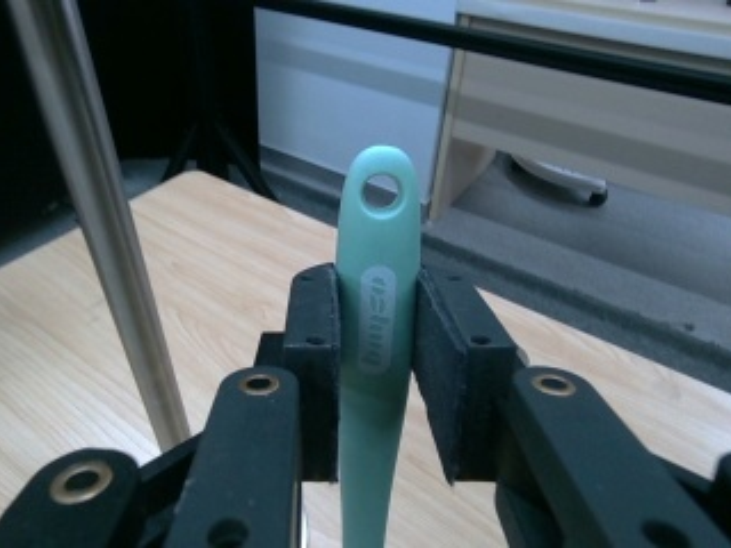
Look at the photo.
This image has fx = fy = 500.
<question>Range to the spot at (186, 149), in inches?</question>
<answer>about 64.5 inches</answer>
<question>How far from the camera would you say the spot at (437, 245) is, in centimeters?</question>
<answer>about 169.4 centimeters</answer>
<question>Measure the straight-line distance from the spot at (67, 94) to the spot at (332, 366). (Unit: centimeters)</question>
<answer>about 12.5 centimeters</answer>
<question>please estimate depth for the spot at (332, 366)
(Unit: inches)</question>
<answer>about 3.0 inches</answer>
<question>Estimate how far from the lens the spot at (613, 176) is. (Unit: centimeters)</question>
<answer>about 139.2 centimeters</answer>
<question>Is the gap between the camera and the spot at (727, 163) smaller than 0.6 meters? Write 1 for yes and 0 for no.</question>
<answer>0</answer>
